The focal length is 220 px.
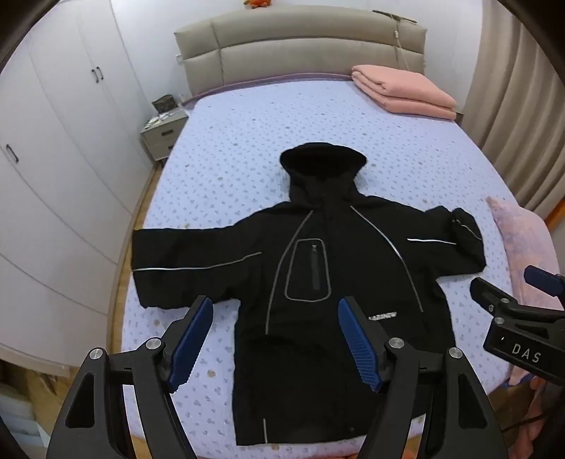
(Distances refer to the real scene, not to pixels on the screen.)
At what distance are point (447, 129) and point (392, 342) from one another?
1409 millimetres

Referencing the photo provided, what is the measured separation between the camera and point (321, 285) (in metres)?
0.487

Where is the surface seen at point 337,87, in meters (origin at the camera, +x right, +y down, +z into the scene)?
(0.387, -1.015, 1.130)

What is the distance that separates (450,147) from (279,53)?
1185mm

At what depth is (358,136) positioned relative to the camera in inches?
32.13

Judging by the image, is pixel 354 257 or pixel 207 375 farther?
pixel 354 257

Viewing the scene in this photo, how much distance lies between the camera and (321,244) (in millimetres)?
540

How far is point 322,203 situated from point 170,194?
550 mm

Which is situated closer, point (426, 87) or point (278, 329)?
point (278, 329)

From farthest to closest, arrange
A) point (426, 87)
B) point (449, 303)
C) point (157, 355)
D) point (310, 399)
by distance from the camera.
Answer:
point (426, 87) > point (449, 303) > point (310, 399) > point (157, 355)

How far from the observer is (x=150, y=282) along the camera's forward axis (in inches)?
16.49

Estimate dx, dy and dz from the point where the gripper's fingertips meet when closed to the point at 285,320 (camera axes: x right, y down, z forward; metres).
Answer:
(0.016, 0.134, 0.319)

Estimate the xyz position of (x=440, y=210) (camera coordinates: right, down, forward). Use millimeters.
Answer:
(501, -98, 532)

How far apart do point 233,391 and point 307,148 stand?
670mm

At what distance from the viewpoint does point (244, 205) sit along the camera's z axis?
0.667 meters

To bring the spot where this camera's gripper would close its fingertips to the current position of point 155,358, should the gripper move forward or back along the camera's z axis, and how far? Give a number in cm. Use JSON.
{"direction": "back", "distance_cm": 6.2}

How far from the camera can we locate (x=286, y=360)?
0.402 m

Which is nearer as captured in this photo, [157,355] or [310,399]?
[157,355]

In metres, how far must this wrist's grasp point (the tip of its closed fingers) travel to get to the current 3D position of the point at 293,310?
0.352

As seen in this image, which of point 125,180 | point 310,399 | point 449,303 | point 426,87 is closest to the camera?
point 310,399

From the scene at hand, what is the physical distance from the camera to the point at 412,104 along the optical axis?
86.9 cm

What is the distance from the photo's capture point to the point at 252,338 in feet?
1.400

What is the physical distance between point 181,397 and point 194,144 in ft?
3.219

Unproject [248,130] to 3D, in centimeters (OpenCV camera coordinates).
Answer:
(-13.7, -50.7, 90.1)

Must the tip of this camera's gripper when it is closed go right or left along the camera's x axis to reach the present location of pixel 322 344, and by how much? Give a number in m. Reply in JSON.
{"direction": "right", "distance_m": 0.093}

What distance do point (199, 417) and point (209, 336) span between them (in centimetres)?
21.3

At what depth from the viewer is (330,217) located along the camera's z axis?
1.888 feet
